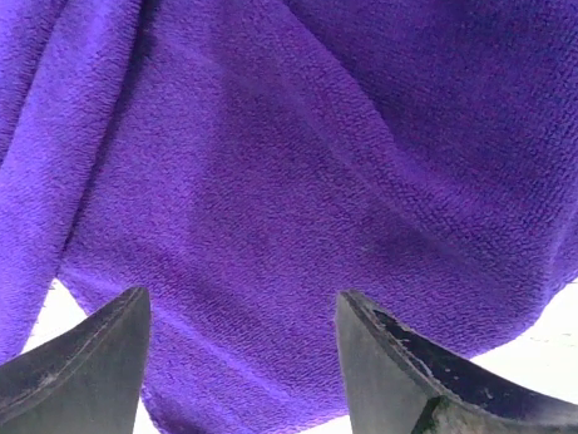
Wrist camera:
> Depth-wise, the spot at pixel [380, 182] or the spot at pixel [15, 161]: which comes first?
spot at pixel [380, 182]
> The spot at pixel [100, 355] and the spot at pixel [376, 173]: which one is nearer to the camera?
spot at pixel [100, 355]
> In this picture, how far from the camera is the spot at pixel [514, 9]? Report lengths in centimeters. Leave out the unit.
12.3
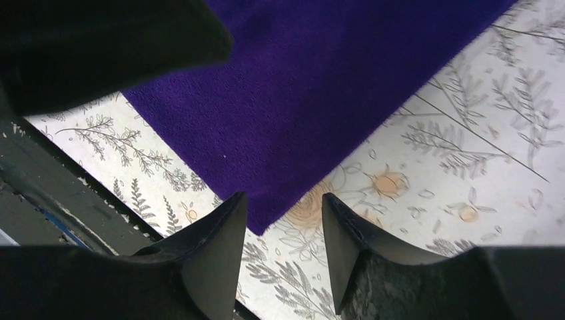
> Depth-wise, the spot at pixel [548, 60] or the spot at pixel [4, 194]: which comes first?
spot at pixel [548, 60]
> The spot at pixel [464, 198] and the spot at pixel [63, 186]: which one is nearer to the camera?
spot at pixel [464, 198]
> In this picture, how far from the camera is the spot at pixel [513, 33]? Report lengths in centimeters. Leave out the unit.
14.1
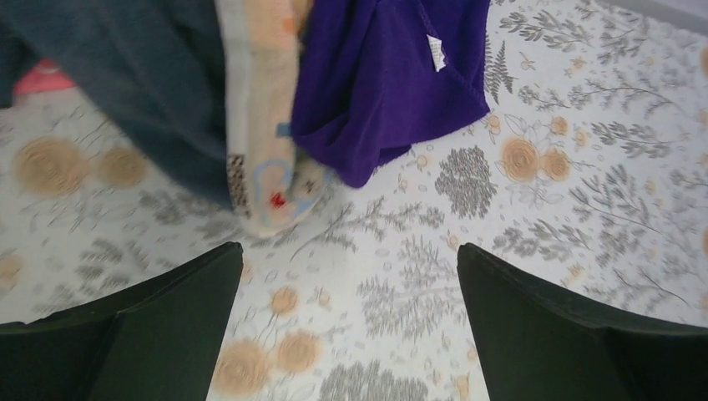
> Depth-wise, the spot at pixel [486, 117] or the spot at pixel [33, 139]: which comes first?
spot at pixel [33, 139]
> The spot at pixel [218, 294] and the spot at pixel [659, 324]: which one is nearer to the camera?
spot at pixel [659, 324]
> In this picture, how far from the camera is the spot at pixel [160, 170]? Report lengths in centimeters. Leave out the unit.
23.9
